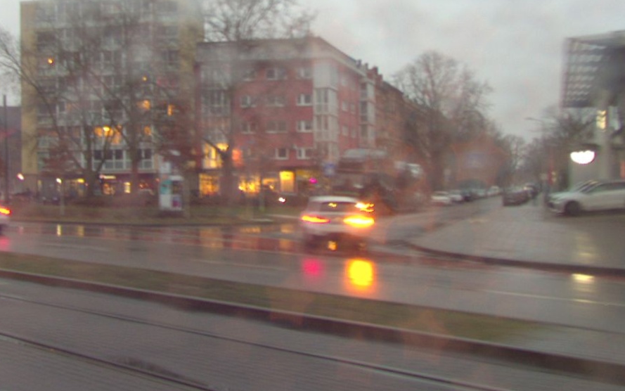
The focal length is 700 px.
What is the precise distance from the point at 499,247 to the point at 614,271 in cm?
620

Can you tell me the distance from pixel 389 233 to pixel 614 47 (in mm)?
17127

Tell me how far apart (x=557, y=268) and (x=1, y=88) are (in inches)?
2066

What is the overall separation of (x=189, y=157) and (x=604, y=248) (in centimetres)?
2007

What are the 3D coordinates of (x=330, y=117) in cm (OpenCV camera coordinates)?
(156, -826, 7773)

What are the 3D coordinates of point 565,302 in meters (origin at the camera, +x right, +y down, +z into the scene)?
(3.29, 1.38, 10.29)

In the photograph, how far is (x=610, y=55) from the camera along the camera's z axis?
109ft

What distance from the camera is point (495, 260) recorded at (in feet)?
56.4

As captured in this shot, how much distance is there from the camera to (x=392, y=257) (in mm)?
19033

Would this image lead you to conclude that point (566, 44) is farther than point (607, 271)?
Yes

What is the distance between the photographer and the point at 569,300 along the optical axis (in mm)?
10612

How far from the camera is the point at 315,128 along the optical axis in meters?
77.8

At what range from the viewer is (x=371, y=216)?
773 inches

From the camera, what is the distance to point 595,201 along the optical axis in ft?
116

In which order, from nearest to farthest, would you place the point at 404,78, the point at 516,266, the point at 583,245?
1. the point at 516,266
2. the point at 583,245
3. the point at 404,78

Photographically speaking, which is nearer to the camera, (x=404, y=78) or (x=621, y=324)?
(x=621, y=324)

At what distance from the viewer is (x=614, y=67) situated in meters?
36.1

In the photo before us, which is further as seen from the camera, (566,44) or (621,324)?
(566,44)

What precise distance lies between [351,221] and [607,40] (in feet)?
54.6

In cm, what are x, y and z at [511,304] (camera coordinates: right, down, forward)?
(258, 141, 1015)

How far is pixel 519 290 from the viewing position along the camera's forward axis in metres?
12.0

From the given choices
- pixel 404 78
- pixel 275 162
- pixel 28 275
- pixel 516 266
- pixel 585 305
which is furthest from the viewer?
pixel 404 78

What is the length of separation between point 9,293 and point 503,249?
14523 mm
